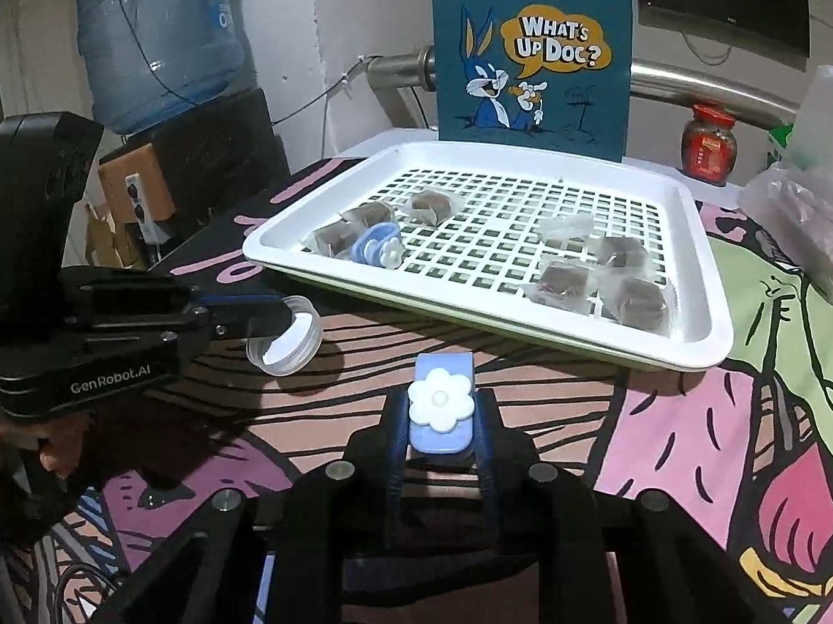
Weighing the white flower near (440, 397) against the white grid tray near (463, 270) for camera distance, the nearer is the white flower.
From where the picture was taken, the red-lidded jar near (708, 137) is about 36 centimeters away.
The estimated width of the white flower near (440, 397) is 2 centimeters.
